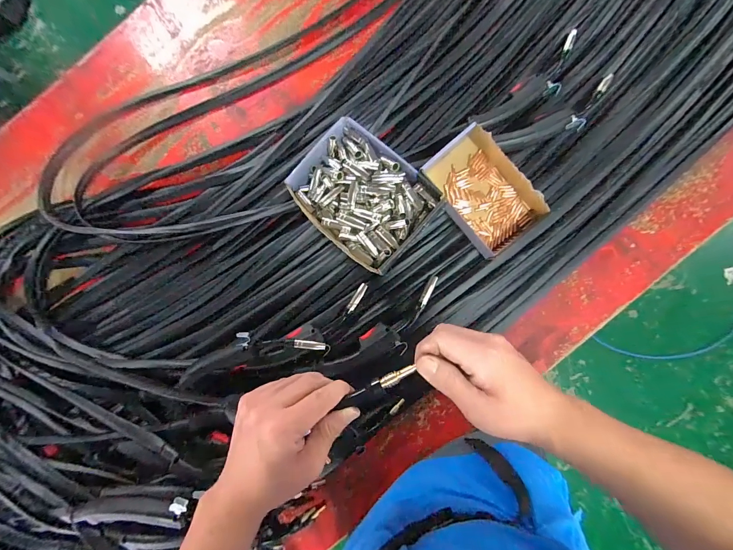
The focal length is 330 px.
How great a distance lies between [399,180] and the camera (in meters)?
0.589

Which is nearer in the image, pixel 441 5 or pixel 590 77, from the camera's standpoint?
pixel 590 77

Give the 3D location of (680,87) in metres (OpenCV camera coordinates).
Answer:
(0.572, -0.341, 0.603)

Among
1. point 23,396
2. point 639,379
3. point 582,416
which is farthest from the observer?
point 639,379

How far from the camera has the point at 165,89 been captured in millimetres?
784

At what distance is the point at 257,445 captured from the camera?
27.5 cm

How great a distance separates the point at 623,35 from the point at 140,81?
1.033 meters

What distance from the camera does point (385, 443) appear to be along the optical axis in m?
0.615

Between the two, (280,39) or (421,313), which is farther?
(280,39)

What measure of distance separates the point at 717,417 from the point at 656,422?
19.2 centimetres

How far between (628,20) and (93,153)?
1.157 meters

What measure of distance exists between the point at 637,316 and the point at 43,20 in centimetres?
323.2

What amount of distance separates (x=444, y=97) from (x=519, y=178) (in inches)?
10.16

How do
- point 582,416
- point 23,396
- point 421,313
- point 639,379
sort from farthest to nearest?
point 639,379
point 23,396
point 421,313
point 582,416

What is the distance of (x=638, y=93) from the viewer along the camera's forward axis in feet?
1.999

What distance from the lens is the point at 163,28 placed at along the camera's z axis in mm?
801

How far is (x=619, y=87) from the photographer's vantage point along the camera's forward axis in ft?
2.010

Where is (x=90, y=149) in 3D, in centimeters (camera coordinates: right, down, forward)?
(-63.4, -28.8, 76.4)

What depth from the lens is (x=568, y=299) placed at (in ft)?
1.997

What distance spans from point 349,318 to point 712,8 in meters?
0.890

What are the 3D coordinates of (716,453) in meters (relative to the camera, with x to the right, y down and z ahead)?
(1.201, 0.613, 1.135)

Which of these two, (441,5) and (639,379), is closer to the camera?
(441,5)

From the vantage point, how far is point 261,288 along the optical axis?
0.673 metres
